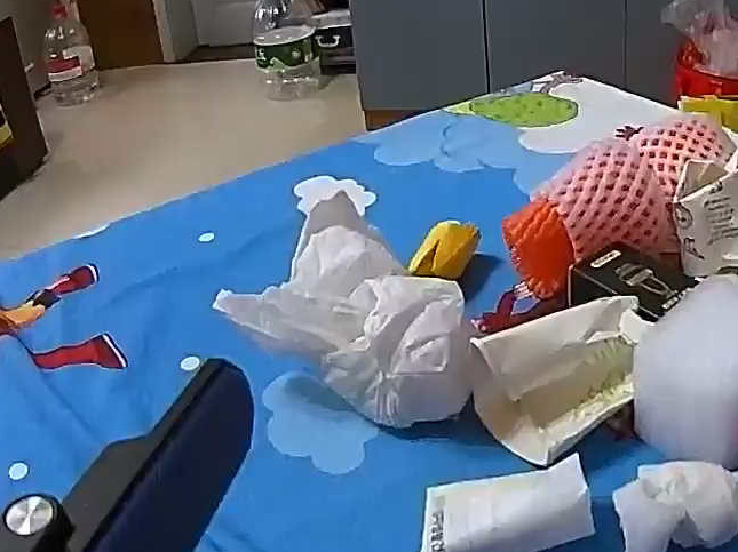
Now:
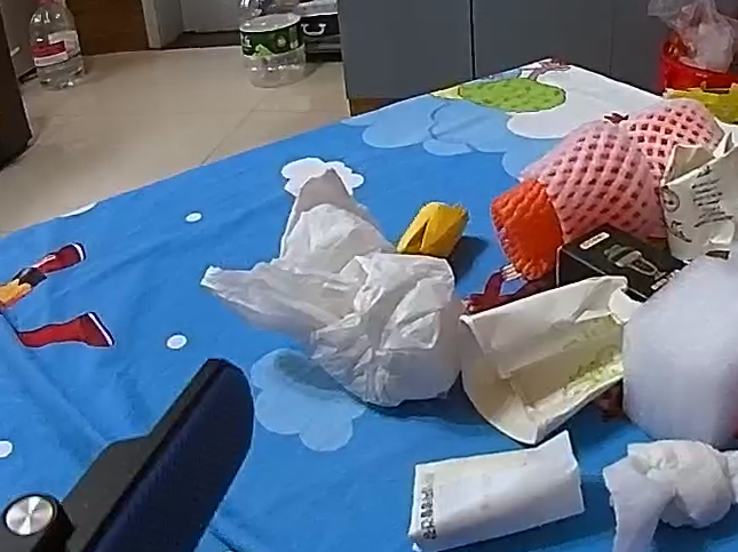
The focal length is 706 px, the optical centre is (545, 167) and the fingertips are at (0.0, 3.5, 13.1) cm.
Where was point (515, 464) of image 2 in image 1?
[525, 487]
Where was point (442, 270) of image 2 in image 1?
[452, 293]
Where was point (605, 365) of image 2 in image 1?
[616, 385]
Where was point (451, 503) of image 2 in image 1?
[461, 526]
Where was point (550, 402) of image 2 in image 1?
[561, 423]
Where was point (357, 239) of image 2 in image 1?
[367, 261]
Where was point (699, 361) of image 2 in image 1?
[709, 382]
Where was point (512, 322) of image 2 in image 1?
[522, 345]
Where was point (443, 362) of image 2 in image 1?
[453, 385]
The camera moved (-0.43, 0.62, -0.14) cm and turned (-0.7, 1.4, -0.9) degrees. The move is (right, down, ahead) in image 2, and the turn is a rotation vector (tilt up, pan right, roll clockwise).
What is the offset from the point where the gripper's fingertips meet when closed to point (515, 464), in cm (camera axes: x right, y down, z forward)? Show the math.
In image 1: (525, 487)
Lens distortion: too large to triangulate
Estimated depth ≈ 26.3 cm
Right of the camera ≈ -1.2 cm
Down from the camera ≈ 11.9 cm
Offset = (right, down, depth) - fingertips = (-1.2, 11.9, 26.3) - (0.0, 3.5, 13.1) = (-1.2, 8.4, 13.2) cm
Between the fingers? no
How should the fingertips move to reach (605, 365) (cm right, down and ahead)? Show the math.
In image 1: (616, 385)
Lens distortion: too large to triangulate
Estimated depth ≈ 32.6 cm
Right of the camera ≈ 2.9 cm
Down from the camera ≈ 9.4 cm
Offset = (right, down, depth) - fingertips = (2.9, 9.4, 32.6) - (0.0, 3.5, 13.1) = (2.9, 5.9, 19.5) cm
Between the fingers? no
